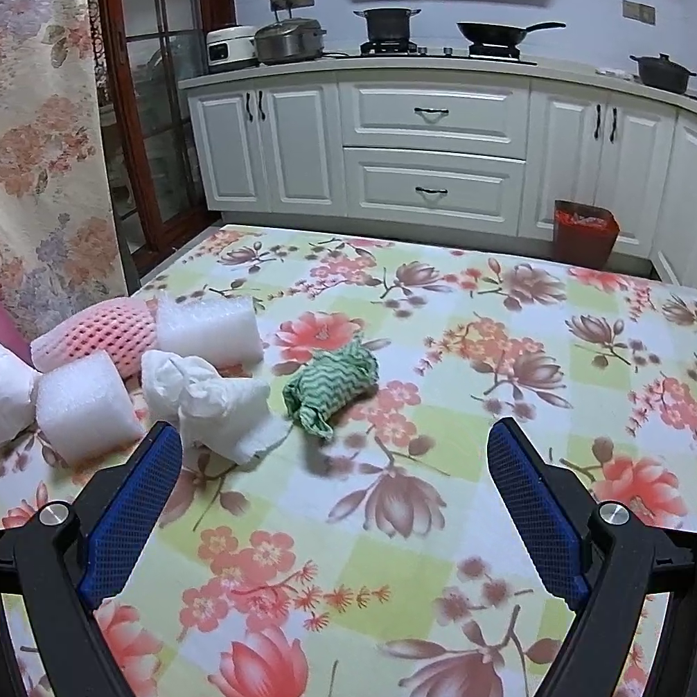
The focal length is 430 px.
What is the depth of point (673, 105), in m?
1.043
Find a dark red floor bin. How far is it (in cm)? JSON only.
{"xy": [585, 233], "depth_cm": 128.3}
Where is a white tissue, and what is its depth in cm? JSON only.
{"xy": [227, 414], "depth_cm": 25.7}
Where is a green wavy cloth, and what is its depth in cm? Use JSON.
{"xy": [334, 377], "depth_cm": 29.1}
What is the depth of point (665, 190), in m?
1.234
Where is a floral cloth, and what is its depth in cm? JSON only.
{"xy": [350, 596], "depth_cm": 19.4}
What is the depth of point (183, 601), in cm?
19.2
